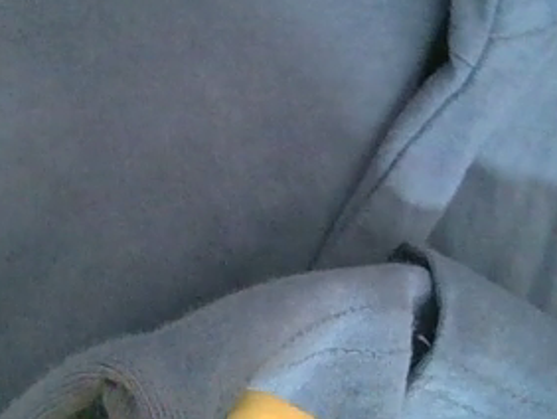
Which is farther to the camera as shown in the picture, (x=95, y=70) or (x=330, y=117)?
(x=330, y=117)

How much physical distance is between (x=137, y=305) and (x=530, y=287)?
105 mm

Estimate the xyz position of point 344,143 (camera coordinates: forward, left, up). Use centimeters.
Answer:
(16.4, -1.4, 1.4)

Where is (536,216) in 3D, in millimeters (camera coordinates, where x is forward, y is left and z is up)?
(200, -63, -1)

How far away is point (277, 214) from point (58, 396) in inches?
3.04

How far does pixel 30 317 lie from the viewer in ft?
0.48

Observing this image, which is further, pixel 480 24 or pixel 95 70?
pixel 480 24

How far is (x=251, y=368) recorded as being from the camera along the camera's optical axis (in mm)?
104

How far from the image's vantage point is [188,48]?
141 millimetres

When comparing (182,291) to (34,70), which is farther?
(182,291)

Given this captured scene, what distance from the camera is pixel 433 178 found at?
0.17 metres

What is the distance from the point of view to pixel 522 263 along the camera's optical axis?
20.2 centimetres

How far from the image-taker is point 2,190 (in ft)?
0.44

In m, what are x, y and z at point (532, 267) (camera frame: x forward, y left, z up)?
(0.205, -0.063, -0.014)

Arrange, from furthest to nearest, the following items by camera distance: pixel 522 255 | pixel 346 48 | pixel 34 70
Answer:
pixel 522 255 → pixel 346 48 → pixel 34 70

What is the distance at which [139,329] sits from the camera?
0.510 feet

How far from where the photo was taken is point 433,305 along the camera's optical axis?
150 mm

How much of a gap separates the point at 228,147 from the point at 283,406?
70 mm

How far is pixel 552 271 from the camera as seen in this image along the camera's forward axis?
209mm

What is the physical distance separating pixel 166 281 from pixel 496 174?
8.5cm

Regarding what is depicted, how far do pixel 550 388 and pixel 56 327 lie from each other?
98 mm

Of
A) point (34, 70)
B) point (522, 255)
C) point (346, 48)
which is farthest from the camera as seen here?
point (522, 255)
